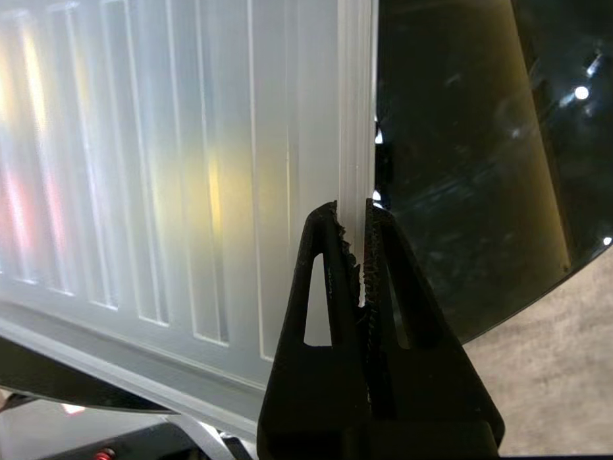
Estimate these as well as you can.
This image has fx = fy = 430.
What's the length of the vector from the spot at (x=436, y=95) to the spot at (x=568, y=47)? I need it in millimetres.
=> approximately 81 mm
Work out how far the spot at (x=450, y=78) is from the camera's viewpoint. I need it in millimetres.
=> approximately 264 mm
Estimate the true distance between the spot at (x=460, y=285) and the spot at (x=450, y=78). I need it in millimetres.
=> approximately 140 mm
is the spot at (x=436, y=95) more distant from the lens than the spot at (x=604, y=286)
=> no
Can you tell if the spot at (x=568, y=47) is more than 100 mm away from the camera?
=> yes
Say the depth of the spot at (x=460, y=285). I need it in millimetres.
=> approximately 304 mm
